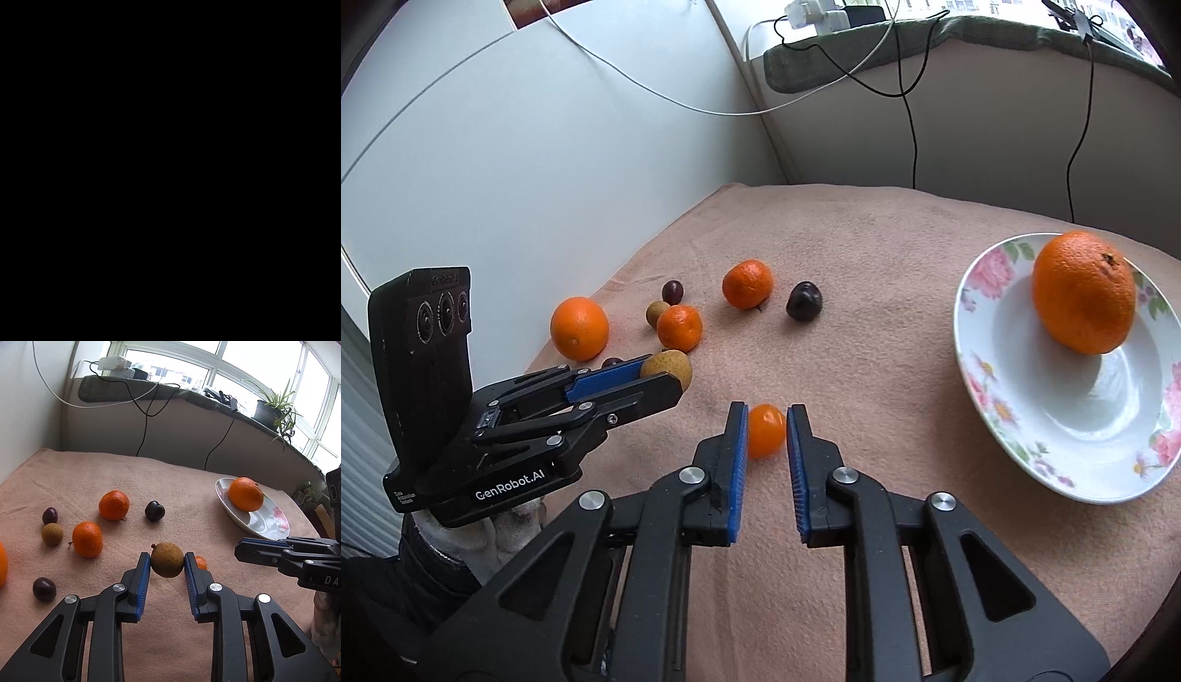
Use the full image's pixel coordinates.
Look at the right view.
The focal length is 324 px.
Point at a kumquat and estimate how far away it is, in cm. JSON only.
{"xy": [765, 430], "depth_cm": 16.0}
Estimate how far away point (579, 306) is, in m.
0.280
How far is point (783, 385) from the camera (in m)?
0.196
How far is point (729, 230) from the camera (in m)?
0.366
